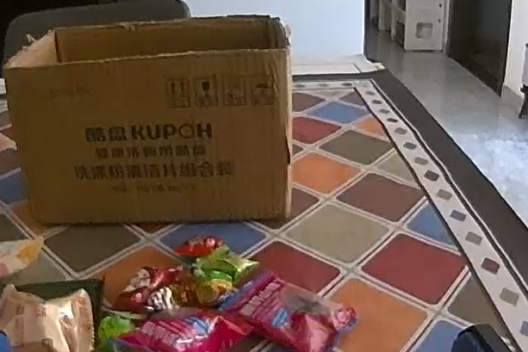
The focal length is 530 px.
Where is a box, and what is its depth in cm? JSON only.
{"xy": [152, 128], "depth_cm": 41.7}
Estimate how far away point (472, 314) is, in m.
0.336
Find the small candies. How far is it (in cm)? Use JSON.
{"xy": [190, 279], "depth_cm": 38.2}
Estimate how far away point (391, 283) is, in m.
0.377
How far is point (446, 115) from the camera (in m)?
2.578
